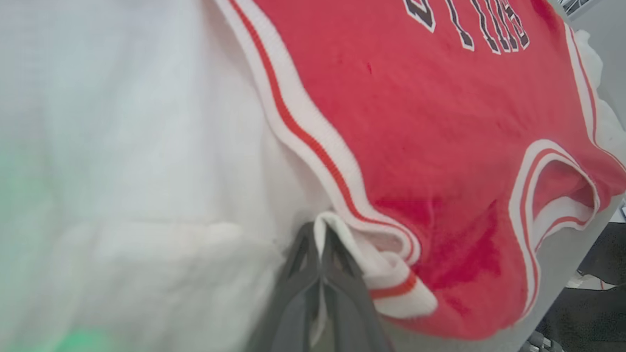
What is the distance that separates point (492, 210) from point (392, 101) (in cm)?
7.1

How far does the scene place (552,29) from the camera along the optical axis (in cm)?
25.4

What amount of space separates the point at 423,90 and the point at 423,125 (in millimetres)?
17

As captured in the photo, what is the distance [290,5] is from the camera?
0.103 metres

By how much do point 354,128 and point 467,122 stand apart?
66 mm

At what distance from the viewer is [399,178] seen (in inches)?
4.05

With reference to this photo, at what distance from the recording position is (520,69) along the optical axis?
0.191 metres

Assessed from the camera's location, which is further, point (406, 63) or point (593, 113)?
point (593, 113)

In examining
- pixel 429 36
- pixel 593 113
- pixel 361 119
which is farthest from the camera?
pixel 593 113

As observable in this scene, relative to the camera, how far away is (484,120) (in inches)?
5.60

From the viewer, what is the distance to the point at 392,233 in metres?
0.096

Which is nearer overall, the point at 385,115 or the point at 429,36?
the point at 385,115

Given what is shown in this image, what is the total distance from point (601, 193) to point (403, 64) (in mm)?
209

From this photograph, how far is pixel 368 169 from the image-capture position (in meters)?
0.097

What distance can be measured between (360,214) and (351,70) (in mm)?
51

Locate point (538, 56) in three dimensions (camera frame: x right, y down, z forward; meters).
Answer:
(0.166, -0.089, 0.217)

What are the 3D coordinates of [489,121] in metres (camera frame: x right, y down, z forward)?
(0.086, -0.027, 0.145)

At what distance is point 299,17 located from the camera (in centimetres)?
10.3

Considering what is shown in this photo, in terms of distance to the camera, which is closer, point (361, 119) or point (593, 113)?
point (361, 119)

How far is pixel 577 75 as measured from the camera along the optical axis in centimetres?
25.2

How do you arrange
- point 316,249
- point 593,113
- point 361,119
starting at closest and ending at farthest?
1. point 316,249
2. point 361,119
3. point 593,113

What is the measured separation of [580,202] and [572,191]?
11mm

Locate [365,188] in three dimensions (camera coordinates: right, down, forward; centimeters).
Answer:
(1.7, 0.4, 9.5)
